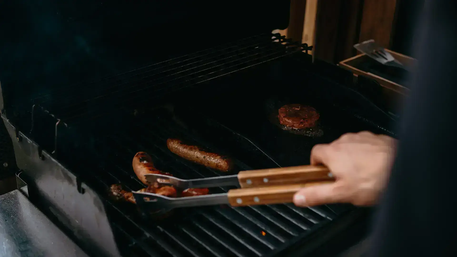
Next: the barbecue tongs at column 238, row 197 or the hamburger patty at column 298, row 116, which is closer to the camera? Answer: barbecue tongs
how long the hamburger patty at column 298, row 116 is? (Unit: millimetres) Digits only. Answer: 89
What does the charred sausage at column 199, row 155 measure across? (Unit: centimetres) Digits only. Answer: 2.8
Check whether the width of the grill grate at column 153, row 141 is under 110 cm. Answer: Yep.
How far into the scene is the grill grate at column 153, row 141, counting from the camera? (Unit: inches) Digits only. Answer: 55.3
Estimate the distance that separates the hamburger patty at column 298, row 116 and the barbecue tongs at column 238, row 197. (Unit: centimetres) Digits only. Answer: 47.5
